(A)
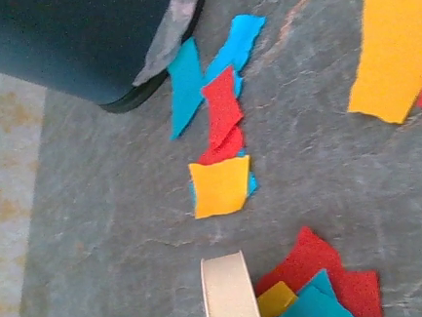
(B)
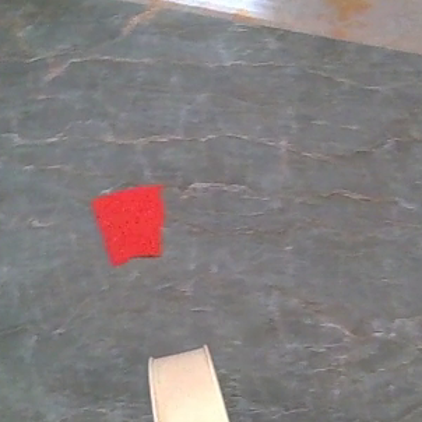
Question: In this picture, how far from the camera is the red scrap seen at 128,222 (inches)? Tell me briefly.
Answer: Roughly 12.4 inches.

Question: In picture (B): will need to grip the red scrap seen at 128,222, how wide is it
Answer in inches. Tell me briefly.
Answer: Somewhere near 1.4 inches.

